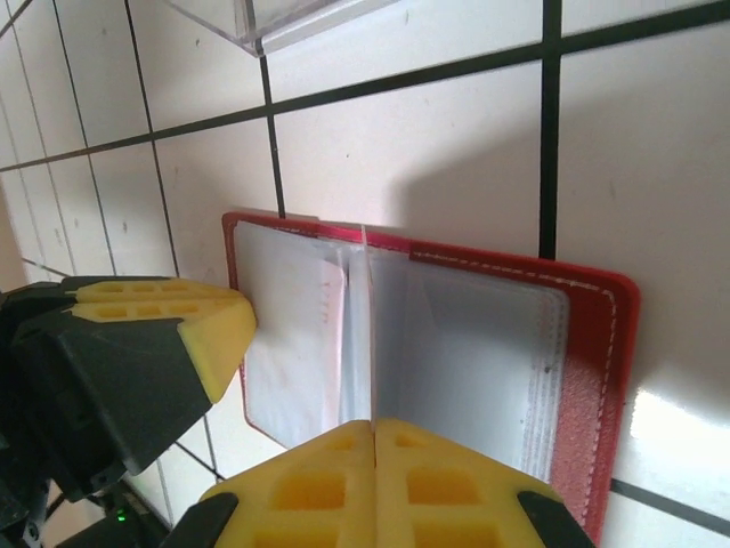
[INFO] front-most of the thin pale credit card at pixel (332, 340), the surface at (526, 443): the surface at (526, 443)
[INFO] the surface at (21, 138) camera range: 39.7 cm
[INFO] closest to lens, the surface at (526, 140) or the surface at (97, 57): the surface at (526, 140)
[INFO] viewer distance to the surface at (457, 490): 7.0 cm
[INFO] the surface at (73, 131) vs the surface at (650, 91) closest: the surface at (650, 91)
